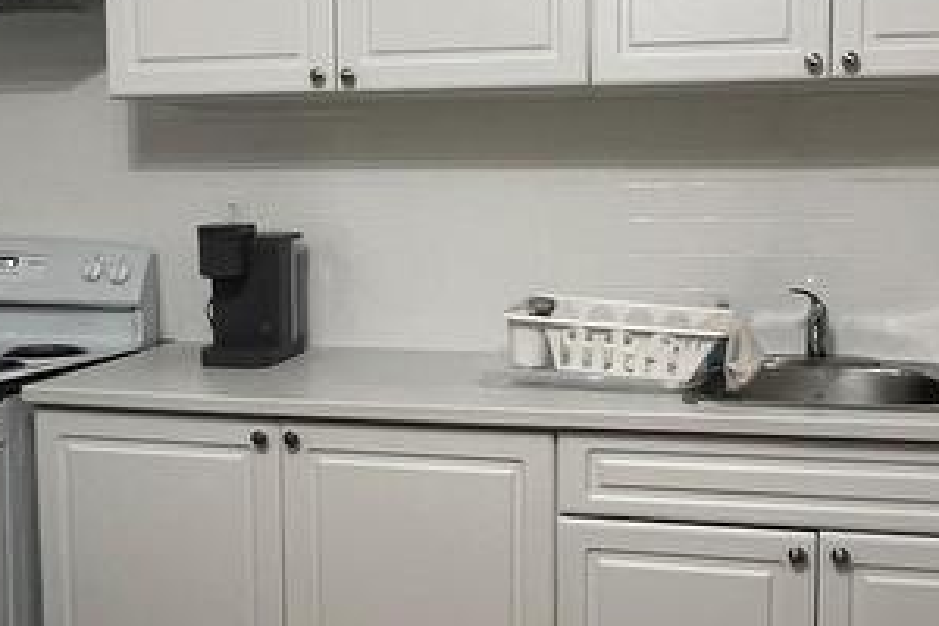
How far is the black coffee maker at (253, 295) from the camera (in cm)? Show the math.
Endpoints: (249, 222), (249, 368)
Physical span ≈ 31.7 cm
Span in the image = 368 - 222 = 146 px
Focal length ≈ 1010 px
Distance from the camera = focal length * physical span / span in the image = 1010 * 31.7 / 146 = 219.3 cm
